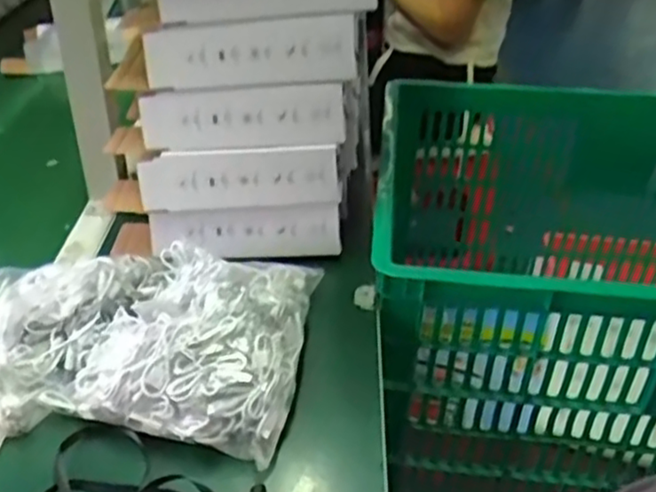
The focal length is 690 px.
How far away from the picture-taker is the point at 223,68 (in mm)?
640

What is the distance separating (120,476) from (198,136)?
32.2 cm

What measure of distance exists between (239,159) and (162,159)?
0.074 m

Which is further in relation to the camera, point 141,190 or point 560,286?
point 141,190

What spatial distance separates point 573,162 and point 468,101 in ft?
0.621

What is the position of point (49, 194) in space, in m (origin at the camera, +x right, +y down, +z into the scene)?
(-0.454, -0.085, 1.100)

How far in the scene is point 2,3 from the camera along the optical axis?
4.507ft

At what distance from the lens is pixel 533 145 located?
1.009 metres

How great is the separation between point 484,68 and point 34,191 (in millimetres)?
941

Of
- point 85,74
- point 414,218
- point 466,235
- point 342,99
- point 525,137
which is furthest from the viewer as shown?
point 414,218

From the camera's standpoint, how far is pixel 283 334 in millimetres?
564

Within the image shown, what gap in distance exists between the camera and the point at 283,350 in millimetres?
557

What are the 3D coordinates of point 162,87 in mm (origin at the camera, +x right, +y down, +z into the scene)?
(-158, -152, 651)

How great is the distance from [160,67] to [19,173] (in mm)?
562

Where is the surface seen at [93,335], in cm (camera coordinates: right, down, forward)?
(-20.1, 7.7, 58.2)

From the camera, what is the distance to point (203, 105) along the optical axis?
0.656 meters

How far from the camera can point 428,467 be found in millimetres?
793

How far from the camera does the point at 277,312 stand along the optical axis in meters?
0.576

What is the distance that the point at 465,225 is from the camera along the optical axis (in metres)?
1.158

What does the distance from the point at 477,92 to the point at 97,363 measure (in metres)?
0.680

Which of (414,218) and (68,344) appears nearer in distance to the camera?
(68,344)

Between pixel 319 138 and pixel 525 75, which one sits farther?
pixel 525 75

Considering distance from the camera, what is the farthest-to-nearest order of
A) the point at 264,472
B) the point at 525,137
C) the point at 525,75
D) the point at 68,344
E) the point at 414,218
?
the point at 525,75, the point at 414,218, the point at 525,137, the point at 68,344, the point at 264,472
